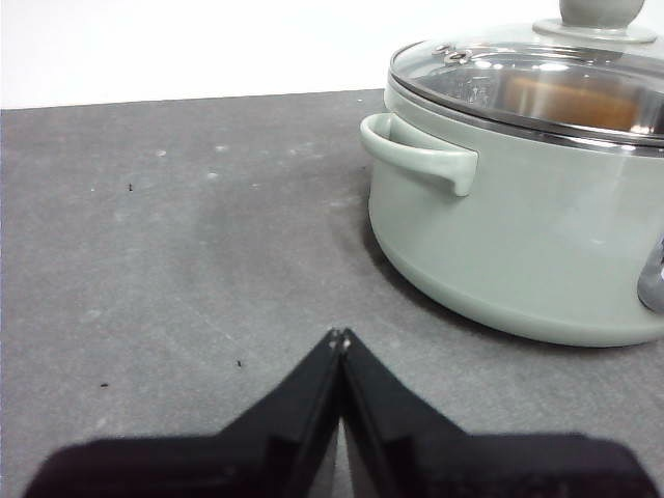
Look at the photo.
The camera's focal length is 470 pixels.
Is it more than 36 cm from the camera to the spot at <398, 107>? Yes or no?
no
Is it more than 3 cm from the camera to the spot at <296, 473>? Yes or no?
yes
Is it more than 20 cm from the camera to the spot at <338, 259>? Yes or no?
yes
Is it more than 40 cm from the camera to the spot at <185, 311>? Yes or no?
no
Is it more than 10 cm from the camera to the spot at <172, 434>? Yes or no?
yes
Is it more than 10 cm from the camera to the spot at <442, 168>? Yes or no?
yes
